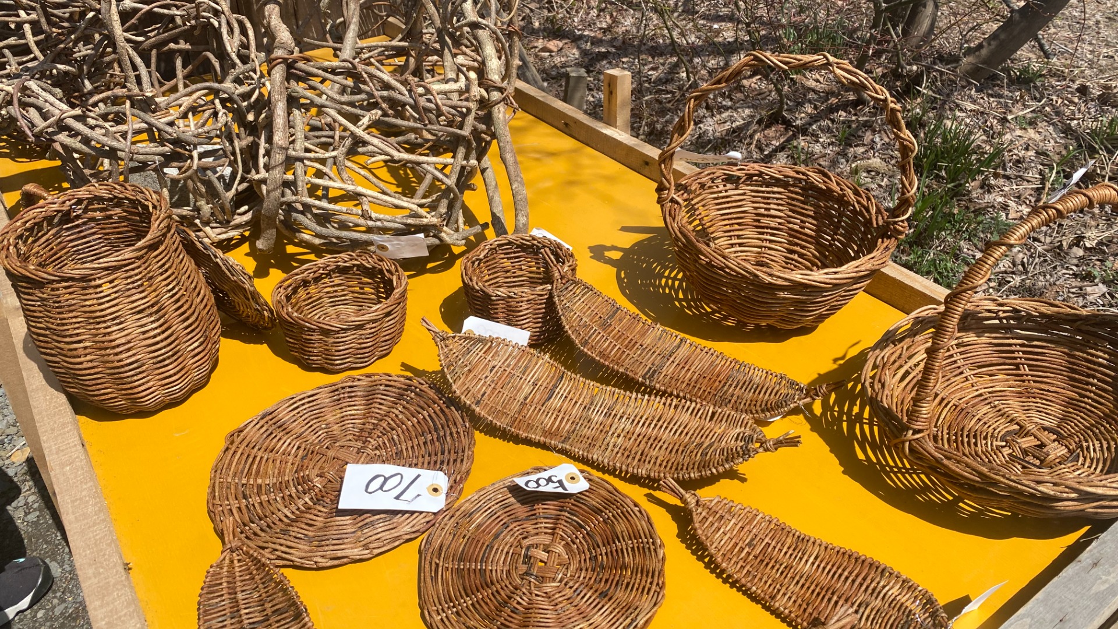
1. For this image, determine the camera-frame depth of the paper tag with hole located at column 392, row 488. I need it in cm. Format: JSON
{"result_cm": 68.3}
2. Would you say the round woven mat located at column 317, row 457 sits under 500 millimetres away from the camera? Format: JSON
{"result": false}
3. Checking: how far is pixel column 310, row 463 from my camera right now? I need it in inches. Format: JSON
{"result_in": 28.3}
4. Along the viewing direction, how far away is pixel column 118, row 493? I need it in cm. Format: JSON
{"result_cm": 71.3}
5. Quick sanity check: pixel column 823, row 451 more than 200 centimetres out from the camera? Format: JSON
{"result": false}
